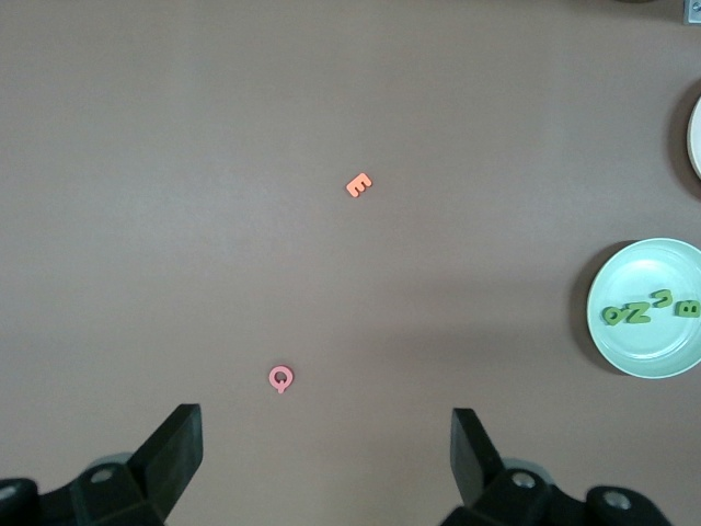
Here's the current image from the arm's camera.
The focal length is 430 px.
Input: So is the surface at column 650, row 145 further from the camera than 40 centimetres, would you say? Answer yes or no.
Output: Yes.
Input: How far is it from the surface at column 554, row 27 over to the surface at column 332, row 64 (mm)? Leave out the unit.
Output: 315
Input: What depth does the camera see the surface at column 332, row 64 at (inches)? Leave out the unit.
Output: 23
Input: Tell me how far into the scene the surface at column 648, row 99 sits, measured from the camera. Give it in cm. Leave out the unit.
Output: 60
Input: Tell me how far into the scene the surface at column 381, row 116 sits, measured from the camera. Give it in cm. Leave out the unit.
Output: 59
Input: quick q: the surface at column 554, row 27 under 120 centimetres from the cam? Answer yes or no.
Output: Yes.
